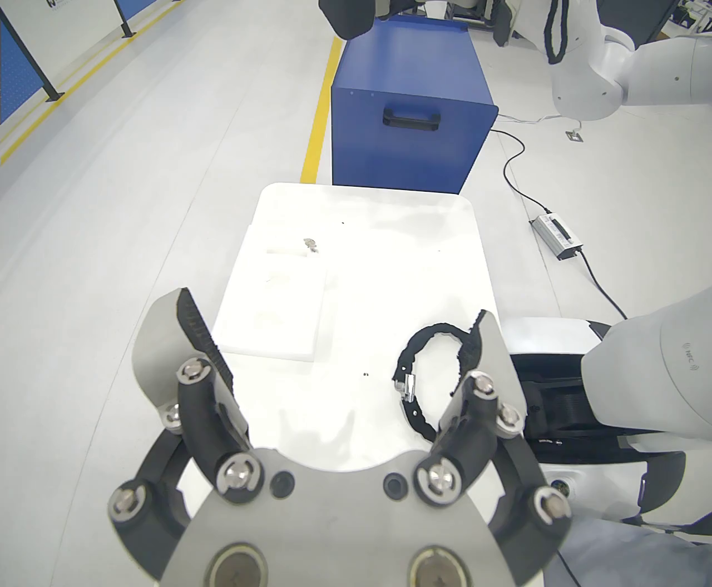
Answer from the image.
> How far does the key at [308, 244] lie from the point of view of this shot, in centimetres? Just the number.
62.0
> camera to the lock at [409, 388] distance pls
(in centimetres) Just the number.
47.3
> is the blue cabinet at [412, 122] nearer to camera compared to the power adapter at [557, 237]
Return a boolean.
True
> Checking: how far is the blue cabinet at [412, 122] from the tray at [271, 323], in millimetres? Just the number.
585
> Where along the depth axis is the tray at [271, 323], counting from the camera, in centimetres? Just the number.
52.6
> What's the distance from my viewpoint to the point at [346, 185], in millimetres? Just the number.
852
